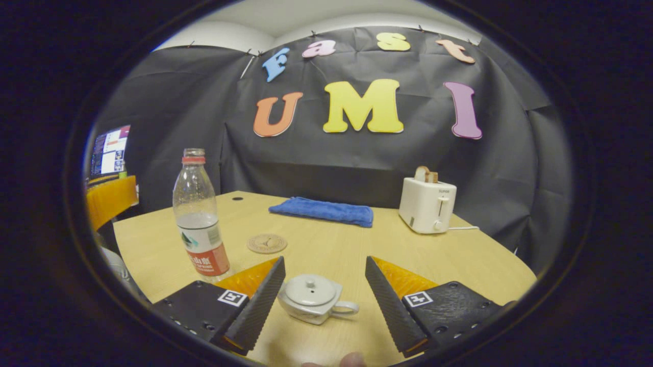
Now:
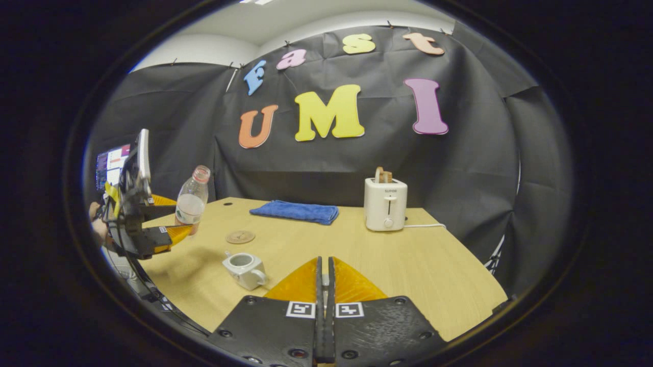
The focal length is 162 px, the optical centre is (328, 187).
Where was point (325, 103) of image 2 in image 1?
[360, 94]
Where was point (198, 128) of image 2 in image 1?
[207, 113]
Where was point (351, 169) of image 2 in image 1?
[387, 167]
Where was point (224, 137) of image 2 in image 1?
[235, 124]
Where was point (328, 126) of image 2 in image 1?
[363, 118]
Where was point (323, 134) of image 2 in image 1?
[357, 127]
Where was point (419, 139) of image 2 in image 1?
[454, 142]
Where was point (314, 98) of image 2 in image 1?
[347, 88]
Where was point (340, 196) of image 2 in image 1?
[370, 195]
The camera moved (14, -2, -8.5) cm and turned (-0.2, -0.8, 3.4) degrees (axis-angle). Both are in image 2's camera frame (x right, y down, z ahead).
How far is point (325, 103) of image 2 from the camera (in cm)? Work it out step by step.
Same point in image 1: (360, 94)
Lens distortion: too large to triangulate
Depth by eye ≈ 70.5 cm
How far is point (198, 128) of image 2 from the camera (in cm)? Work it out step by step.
Same point in image 1: (207, 113)
Lens distortion: too large to triangulate
Depth by eye ≈ 85.5 cm
